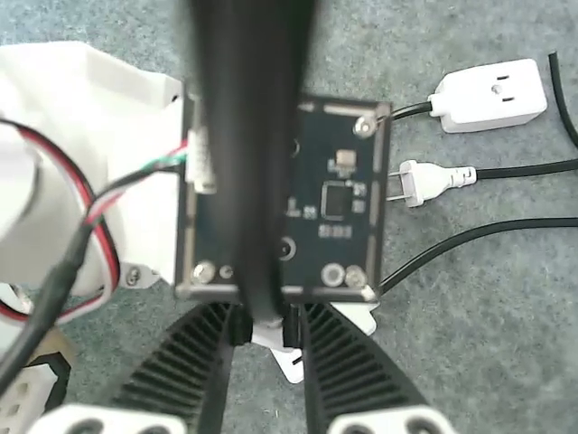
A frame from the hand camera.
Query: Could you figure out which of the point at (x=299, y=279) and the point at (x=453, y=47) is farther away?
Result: the point at (x=453, y=47)
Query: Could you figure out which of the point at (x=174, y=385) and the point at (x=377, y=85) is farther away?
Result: the point at (x=377, y=85)
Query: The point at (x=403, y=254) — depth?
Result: 0.218 m
